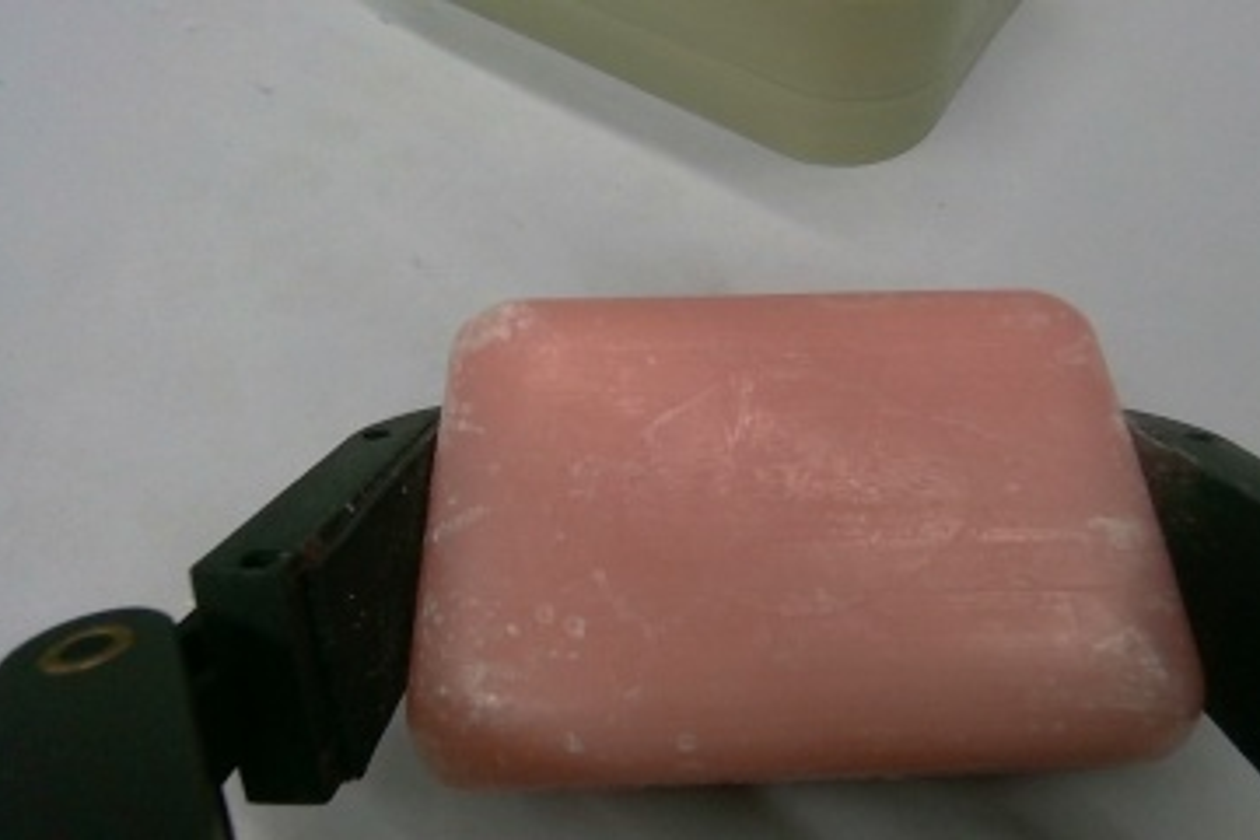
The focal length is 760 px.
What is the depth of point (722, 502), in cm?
7.3
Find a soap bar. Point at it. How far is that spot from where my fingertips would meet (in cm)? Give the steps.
Where the fingertips would meet: pixel (768, 478), depth ≈ 11.2 cm
Soap bar: pixel (796, 565), depth ≈ 7.0 cm
Forward = object depth - fingertip depth = 7.0 - 11.2 = -4.2 cm
Right of the fingertips ≈ -0.1 cm
Down from the fingertips ≈ 0.5 cm
Distance = √(forward² + right² + down²) = √((-4.2)² + (-0.1)² + 0.5²) = 4.2 cm
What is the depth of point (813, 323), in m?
0.083
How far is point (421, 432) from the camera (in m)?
0.085
